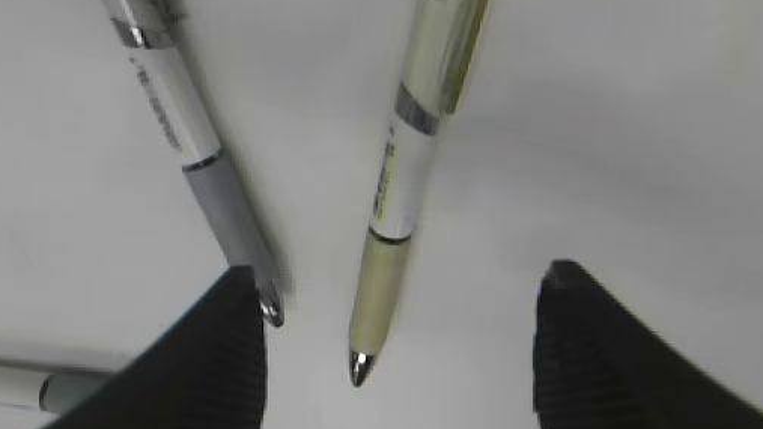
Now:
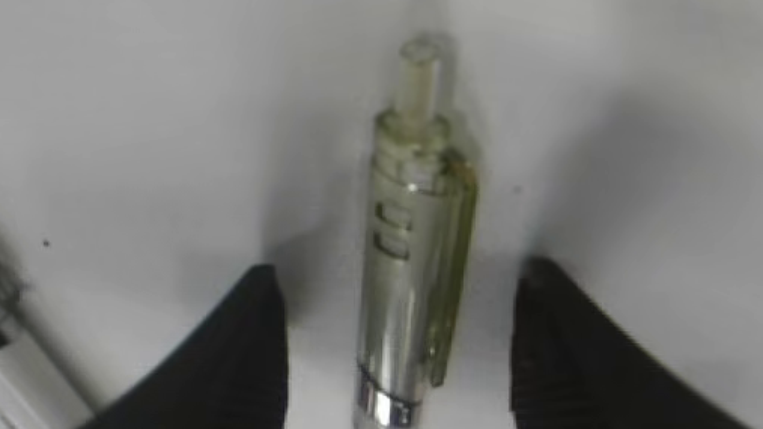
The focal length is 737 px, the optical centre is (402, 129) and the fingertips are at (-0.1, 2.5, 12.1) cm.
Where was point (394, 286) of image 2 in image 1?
[433, 20]
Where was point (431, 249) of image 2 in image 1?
out of view
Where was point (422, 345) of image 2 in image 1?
[445, 70]
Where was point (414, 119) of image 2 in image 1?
out of view
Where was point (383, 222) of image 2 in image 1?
out of view
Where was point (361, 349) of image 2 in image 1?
[404, 70]
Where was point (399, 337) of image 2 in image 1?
[431, 59]
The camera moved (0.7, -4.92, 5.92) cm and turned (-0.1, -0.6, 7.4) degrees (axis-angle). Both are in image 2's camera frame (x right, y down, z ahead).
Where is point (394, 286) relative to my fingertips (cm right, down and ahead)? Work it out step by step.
In image 1: (433, 20)
Lens distortion: small
Corrected for the turn = (433, 20) rotated by (0.1, 0.6, -7.4) degrees = (426, 15)
Disparity in y = 15 - 286 = -271 px
Pixels from centre = 15 - 129 = -114 px
Depth = (focal length · move down - pixels from centre · move ahead) / disparity = (737 · (-4.92) - (-114) · 5.92) / (-271) = (-3626.04 - (-674.88)) / (-271) = -2951.16 / (-271) = 10.9 cm
Right of the camera = (x - centre x) · depth / focal length = (394 - 402) · 10.9 / 737 = -0.1 cm
Down from the camera = (y - centre y) · depth / focal length = (286 - 129) · 10.9 / 737 = 2.3 cm
Offset = (right, down, depth) - fingertips = (-0.1, 2.3, 10.9) - (-0.1, 2.5, 12.1) = (0.0, -0.2, -1.2) cm
Between the fingers? yes
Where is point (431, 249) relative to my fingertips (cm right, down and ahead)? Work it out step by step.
In image 1: out of view, so can't triangulate
Depth ≈ 10.8 cm
Right of the camera = (x - centre x) · depth / focal length = (431 - 402) · 10.8 / 737 = 0.4 cm
Down from the camera = (y - centre y) · depth / focal length = (249 - 129) · 10.8 / 737 = 1.8 cm
Offset = (right, down, depth) - fingertips = (0.4, 1.8, 10.8) - (-0.1, 2.5, 12.1) = (0.5, -0.7, -1.3) cm
Between the fingers? maybe
